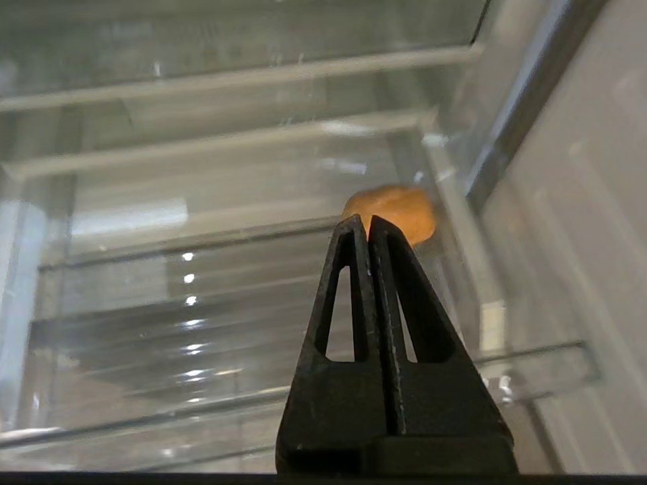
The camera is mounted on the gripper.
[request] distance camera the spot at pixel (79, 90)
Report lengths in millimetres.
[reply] 347
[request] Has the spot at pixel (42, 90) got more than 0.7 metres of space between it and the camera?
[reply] No
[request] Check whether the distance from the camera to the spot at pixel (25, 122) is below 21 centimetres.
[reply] No
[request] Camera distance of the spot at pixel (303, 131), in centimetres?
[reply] 44.5
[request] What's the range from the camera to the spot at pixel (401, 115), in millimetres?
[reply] 455
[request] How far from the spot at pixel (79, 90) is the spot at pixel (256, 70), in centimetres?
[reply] 14.1
